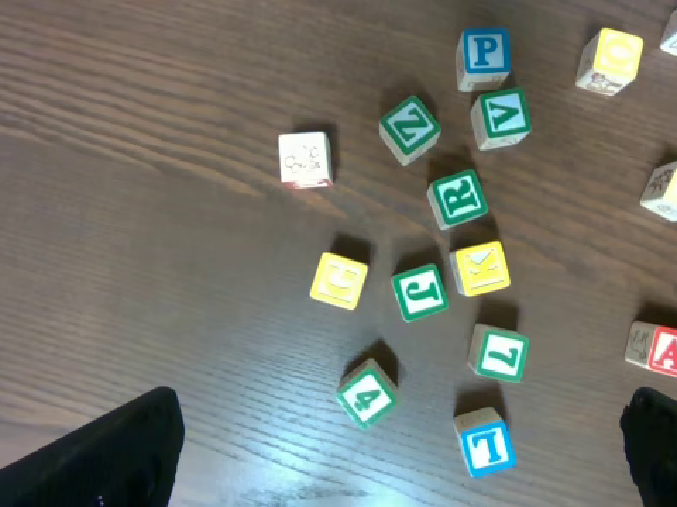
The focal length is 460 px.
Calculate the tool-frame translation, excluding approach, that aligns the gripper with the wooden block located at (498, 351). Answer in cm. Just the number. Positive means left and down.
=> (-6.3, +11.1)
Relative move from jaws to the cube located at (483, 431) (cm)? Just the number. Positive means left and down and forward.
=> (-5.3, +15.6, +14.0)
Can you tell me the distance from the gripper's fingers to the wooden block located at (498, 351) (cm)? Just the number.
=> 20.8
